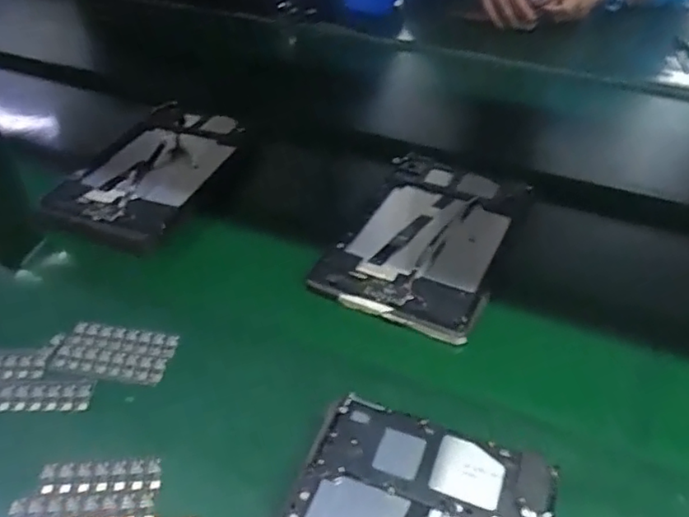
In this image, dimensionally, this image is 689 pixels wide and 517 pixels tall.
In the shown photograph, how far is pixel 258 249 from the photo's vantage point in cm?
61.2

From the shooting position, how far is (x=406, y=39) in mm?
1038

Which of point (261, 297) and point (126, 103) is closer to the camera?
point (261, 297)

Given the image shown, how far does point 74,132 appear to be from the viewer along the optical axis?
38.68 inches

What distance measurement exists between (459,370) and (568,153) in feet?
1.90

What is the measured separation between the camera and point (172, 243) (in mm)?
597

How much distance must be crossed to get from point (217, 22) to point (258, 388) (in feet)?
2.99

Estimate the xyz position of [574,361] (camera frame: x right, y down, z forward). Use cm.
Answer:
(18.6, 8.4, 48.5)

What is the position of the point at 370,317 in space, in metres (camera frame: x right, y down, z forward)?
(0.023, 0.052, 0.529)

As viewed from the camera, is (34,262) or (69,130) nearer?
(34,262)

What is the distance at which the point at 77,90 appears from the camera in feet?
3.00

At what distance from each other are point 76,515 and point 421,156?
50.1 centimetres

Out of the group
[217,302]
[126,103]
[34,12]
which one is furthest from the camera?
[34,12]

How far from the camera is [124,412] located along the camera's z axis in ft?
1.52

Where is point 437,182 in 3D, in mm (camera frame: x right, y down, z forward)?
(104, -85, 670)

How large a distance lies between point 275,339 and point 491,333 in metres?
0.19

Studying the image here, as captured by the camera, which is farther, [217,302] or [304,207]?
[304,207]

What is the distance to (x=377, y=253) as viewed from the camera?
0.57 m

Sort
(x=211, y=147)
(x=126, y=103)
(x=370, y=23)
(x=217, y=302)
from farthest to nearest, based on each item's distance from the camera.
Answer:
(x=370, y=23) → (x=126, y=103) → (x=211, y=147) → (x=217, y=302)

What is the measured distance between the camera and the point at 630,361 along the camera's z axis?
1.580 ft

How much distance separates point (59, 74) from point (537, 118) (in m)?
0.72

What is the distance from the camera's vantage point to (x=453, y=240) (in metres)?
0.58

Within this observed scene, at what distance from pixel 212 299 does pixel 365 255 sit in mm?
150
